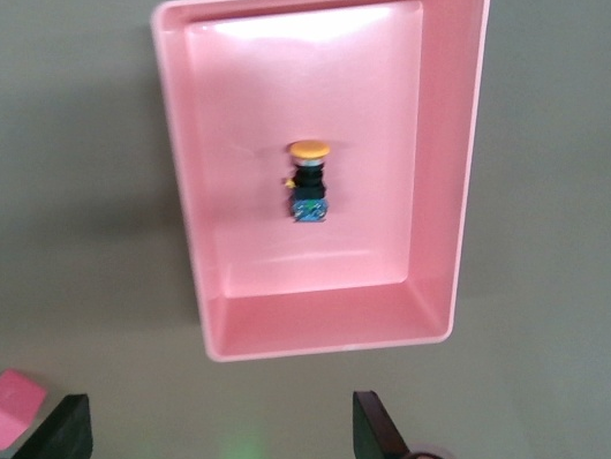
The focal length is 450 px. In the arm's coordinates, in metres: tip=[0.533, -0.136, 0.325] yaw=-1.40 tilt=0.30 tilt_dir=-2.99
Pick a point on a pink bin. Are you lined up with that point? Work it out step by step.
Pink bin: at (368, 67)
Where the gripper would land: (239, 166)
Offset right in the image: about 0.125 m
Offset up in the image: about 0.096 m
Image right, in the arm's axes = (cos(yaw), sin(yaw)) = (cos(-1.40), sin(-1.40)) = (0.170, -0.985)
Image up, in the arm's axes = (-sin(yaw), cos(yaw)) = (0.985, 0.170)
Move = offset right * image right + offset up * image up = 0.125 * (0.170, -0.985) + 0.096 * (0.985, 0.170) = (0.116, -0.107) m
New position = tip + move = (0.533, -0.136) + (0.116, -0.107) = (0.649, -0.243) m
Length of the move = sqrt(0.116^2 + (-0.107)^2) = 0.158 m
Lined up (within 0.02 m)? 0.158 >= 0.02, so no
